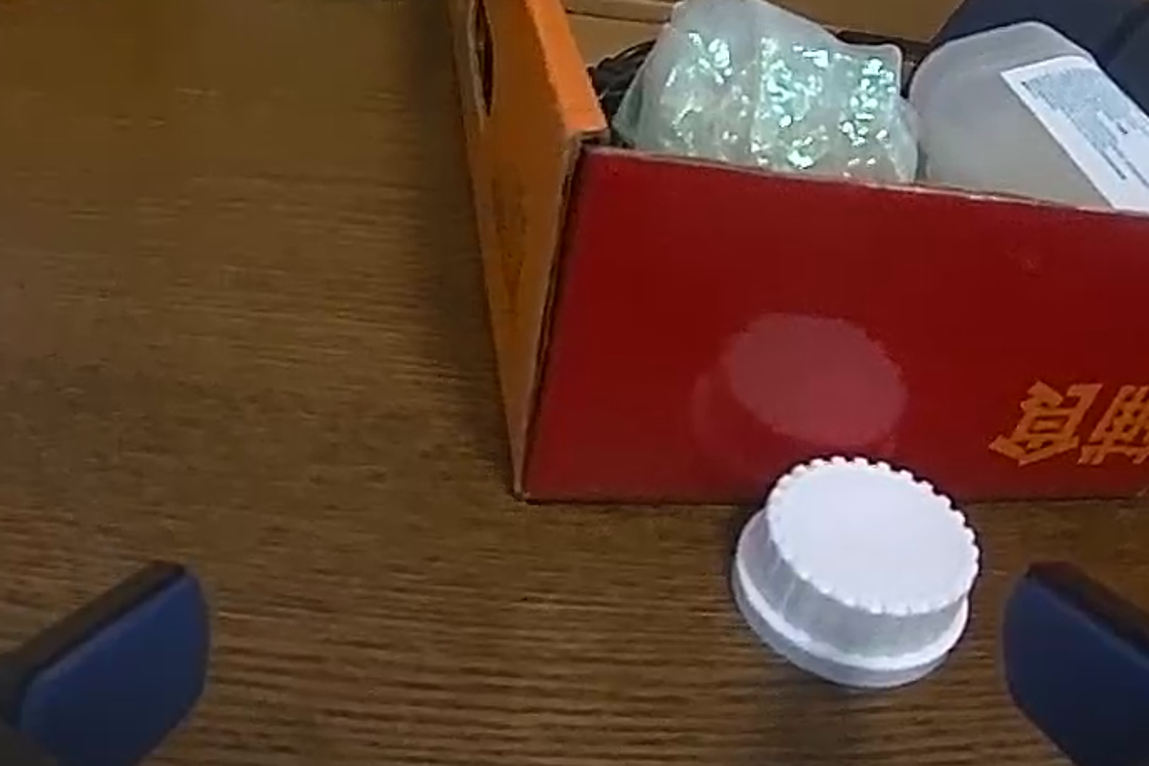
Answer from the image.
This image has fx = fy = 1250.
For the shortest reach from an image edge to the white ribbed screw cap at pixel (855, 596), should the arm enter from the right or left edge?
A. left
B. right
Answer: B.
After the wrist spins the camera 360 degrees about its viewing axis, where does the white ribbed screw cap at pixel (855, 596) appear, left or right?
A. left
B. right
Answer: B.
